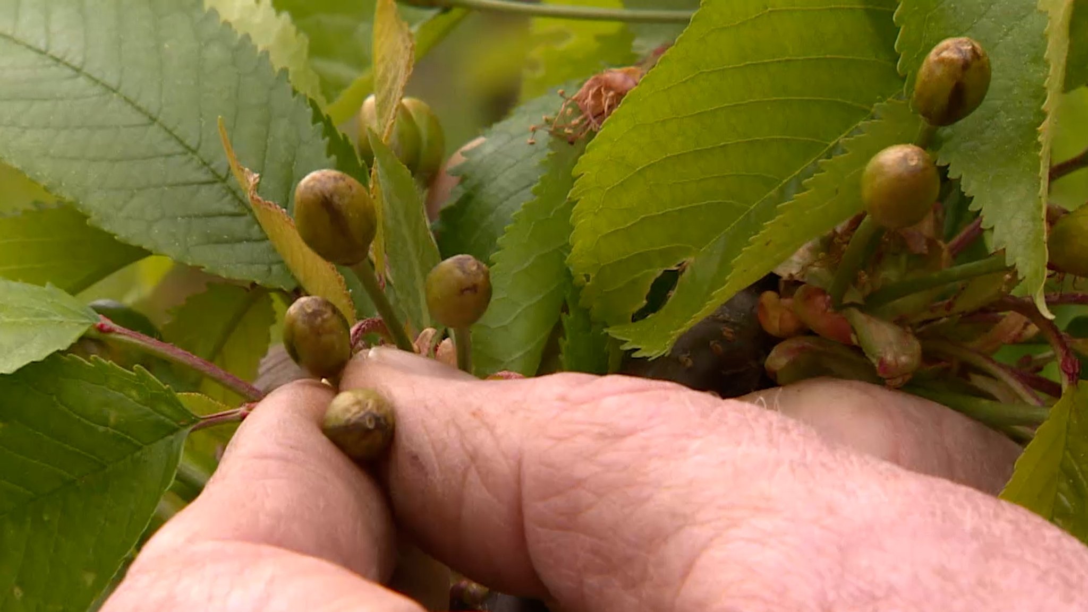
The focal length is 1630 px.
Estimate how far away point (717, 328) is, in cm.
21.6
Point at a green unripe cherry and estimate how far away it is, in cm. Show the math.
Position in the image: (335, 216)
Endpoints: (311, 172), (358, 262)
Size in pixels = sqrt((358 - 311)^2 + (262 - 172)^2) = 102 px
Physical size ≈ 1.1 cm
Depth = focal length * physical size / size in pixels = 1630 * 1.1 / 102 = 17.6 cm
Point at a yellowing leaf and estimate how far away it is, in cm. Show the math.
Position in the image: (290, 239)
Endpoints: (219, 120), (354, 322)
Size in pixels = sqrt((354 - 219)^2 + (322 - 120)^2) = 243 px
Physical size ≈ 3.0 cm
Depth = focal length * physical size / size in pixels = 1630 * 3.0 / 243 = 20.1 cm
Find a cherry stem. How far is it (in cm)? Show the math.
Position in the image: (174, 355)
Endpoints: (96, 323), (263, 395)
Size in pixels = sqrt((263 - 96)^2 + (395 - 323)^2) = 182 px
Physical size ≈ 2.4 cm
Depth = focal length * physical size / size in pixels = 1630 * 2.4 / 182 = 21.5 cm
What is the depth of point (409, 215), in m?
0.204
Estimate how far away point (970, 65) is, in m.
0.180
